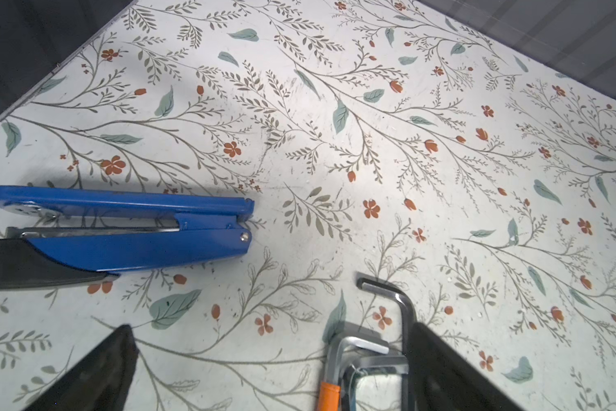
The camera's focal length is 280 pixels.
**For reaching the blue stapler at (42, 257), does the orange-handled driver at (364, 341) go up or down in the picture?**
up

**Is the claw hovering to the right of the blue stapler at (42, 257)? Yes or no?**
yes

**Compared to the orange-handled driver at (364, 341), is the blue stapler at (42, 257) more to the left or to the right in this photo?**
left

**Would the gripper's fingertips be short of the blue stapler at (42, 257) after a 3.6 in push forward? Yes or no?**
no

